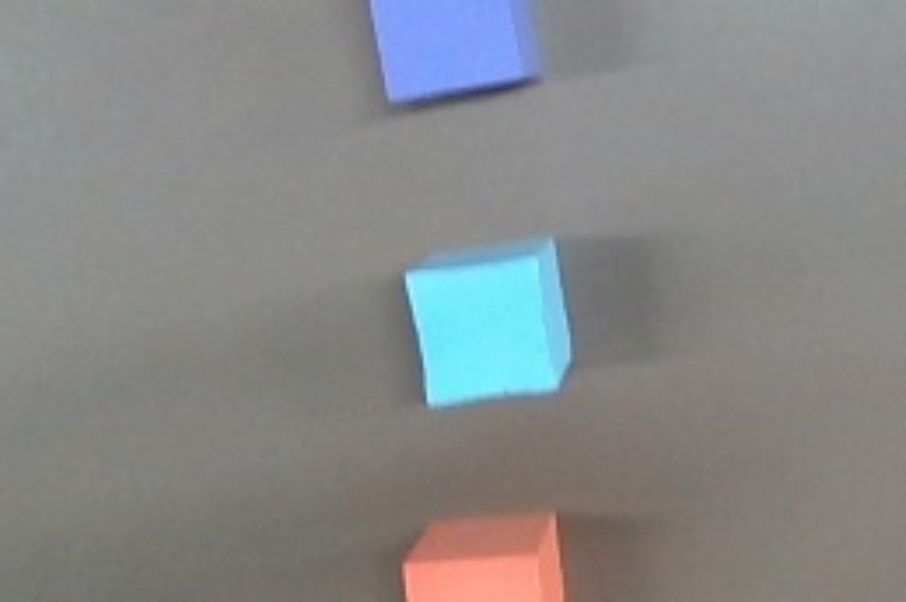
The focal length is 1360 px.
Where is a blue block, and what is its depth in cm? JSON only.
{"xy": [487, 306], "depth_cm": 58.6}
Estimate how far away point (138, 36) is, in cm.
64.5
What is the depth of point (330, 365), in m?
0.662
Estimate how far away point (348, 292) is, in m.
0.656
